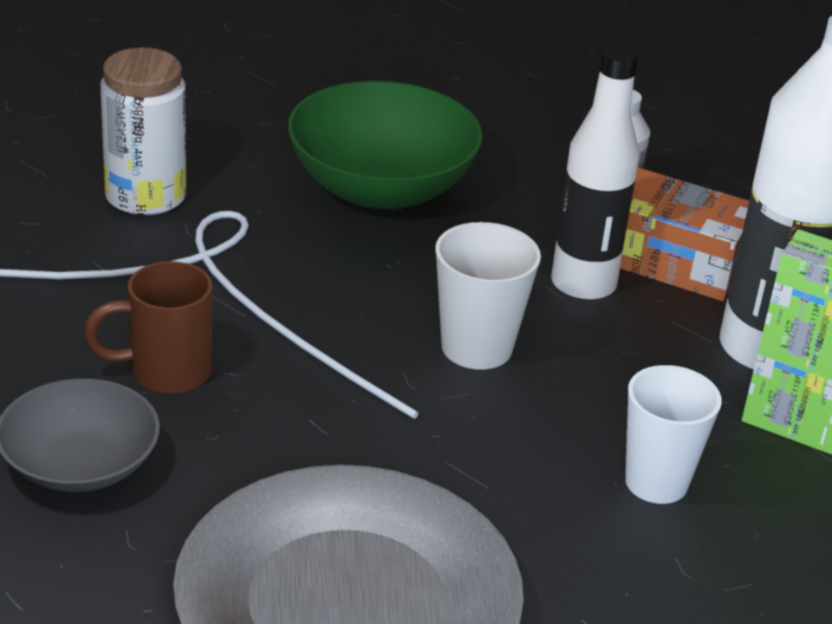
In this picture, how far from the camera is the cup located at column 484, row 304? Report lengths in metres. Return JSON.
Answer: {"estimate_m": 1.39}
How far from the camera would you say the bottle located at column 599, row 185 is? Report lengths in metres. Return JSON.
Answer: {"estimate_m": 1.47}
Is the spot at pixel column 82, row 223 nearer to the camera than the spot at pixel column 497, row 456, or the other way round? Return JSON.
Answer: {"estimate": "spot at pixel column 497, row 456"}
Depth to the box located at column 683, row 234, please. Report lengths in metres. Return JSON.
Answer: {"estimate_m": 1.53}
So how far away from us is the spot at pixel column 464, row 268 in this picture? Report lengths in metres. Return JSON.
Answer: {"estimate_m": 1.46}
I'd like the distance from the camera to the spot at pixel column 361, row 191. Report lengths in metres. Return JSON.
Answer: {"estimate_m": 1.57}
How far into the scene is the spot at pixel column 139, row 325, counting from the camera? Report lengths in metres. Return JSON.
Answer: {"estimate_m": 1.36}
